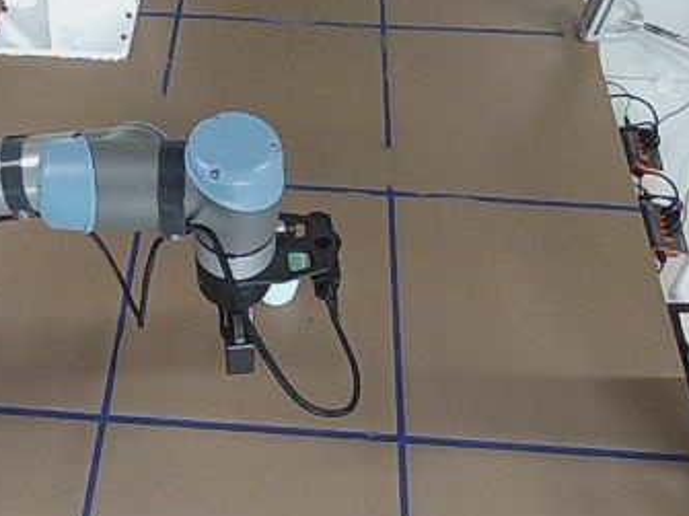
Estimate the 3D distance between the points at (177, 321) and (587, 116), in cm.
80.9
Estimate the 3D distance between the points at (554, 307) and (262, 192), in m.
0.72
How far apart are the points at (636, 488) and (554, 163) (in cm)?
52.9
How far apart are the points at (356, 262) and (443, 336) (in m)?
0.17
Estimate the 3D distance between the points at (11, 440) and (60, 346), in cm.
14.4
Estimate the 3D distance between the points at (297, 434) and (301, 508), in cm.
9.3
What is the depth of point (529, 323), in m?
1.11
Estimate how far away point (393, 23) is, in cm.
147.1
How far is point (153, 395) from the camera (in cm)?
104.2
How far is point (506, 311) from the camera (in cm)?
111.9
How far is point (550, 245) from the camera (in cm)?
118.5
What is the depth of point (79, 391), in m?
1.05
